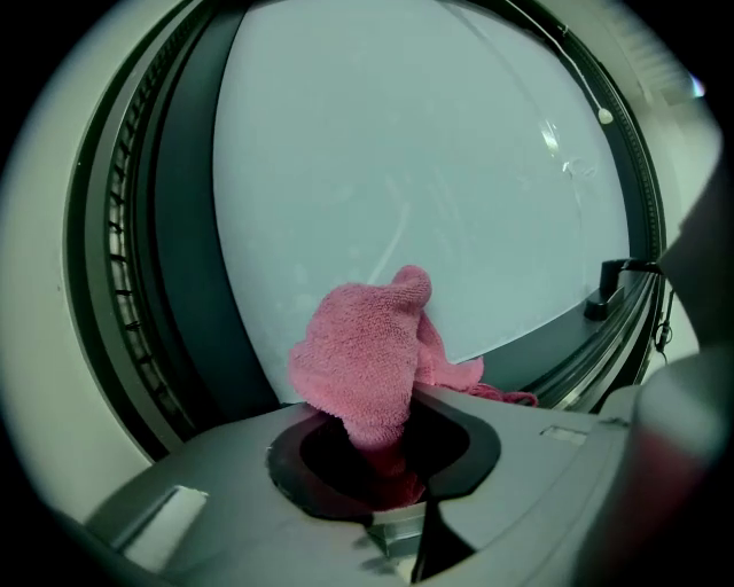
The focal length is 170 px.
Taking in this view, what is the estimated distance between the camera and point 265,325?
0.415 feet

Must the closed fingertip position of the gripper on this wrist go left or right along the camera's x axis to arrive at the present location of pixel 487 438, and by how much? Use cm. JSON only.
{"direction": "right", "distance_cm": 3.0}

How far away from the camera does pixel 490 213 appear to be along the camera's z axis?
121mm

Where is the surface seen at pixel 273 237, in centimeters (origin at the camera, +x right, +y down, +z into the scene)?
(-6.9, -4.1, 11.2)

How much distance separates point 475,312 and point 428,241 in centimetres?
7.5

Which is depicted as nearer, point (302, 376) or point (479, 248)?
point (302, 376)

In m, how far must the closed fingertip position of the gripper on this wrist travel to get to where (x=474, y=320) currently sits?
0.094

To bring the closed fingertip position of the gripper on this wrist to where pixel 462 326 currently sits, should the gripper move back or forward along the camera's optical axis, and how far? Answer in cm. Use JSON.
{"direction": "forward", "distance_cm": 2.9}

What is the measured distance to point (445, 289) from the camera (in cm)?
13.1

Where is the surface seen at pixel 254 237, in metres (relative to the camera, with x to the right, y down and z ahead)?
(-0.085, -0.042, 0.111)

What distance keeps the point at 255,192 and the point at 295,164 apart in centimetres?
3.6

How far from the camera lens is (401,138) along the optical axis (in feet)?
0.340

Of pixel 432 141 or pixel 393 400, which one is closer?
pixel 393 400

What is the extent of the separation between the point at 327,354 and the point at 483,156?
7.53 inches

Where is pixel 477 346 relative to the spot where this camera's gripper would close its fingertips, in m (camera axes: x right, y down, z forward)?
(0.095, -0.003, 0.035)

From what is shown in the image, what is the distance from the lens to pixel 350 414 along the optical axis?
6.1 centimetres

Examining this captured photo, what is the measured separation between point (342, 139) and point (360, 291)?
0.115 metres

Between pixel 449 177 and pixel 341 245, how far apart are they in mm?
100

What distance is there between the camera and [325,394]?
65mm

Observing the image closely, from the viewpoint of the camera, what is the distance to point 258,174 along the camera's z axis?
0.103 metres

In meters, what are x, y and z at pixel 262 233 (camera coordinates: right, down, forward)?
(-0.078, -0.045, 0.111)

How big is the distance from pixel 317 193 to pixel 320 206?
0.011 metres

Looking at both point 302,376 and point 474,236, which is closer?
point 302,376

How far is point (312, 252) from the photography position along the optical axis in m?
0.117

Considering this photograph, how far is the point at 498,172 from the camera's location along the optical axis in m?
0.113
